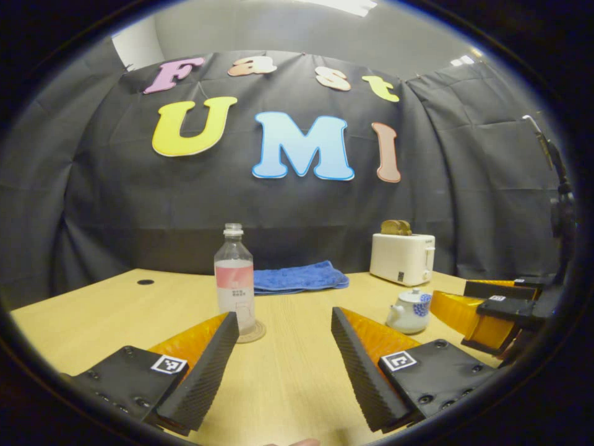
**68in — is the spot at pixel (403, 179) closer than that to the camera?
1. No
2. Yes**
2

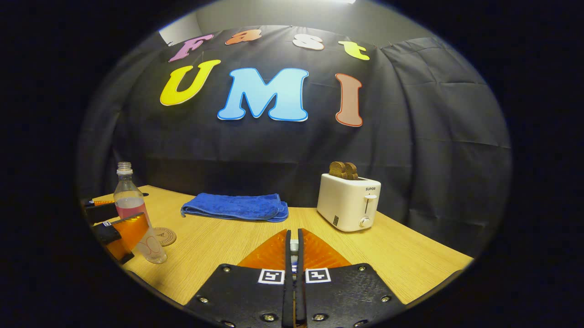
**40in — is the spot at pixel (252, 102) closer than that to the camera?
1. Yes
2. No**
1

